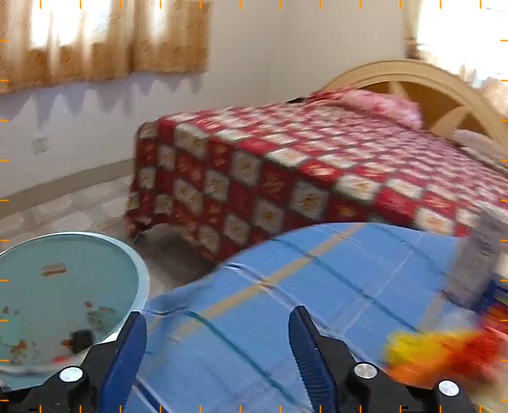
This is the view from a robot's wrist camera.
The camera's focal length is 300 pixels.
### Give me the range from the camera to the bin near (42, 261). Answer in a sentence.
Seen from the camera, the bin near (42, 261) lies at a depth of 32.5 cm.

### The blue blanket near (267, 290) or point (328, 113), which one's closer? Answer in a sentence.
In this photo, of point (328, 113) and the blue blanket near (267, 290), the one closer to the camera is the blue blanket near (267, 290).

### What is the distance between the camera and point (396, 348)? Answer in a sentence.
Relative to the camera, point (396, 348) sits at a depth of 21.9 cm.

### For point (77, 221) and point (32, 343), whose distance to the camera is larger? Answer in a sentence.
For point (77, 221) versus point (32, 343), the deeper object is point (77, 221).

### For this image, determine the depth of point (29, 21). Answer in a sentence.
Point (29, 21) has a depth from the camera of 97.0 cm.

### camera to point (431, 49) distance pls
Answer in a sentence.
From the viewpoint of this photo, point (431, 49) is 191.4 cm away.

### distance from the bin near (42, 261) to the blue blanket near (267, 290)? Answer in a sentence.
The 3D distance between the bin near (42, 261) and the blue blanket near (267, 290) comes to 29.4 cm.

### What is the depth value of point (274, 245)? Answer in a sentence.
Looking through the camera, point (274, 245) is about 36.4 cm away.

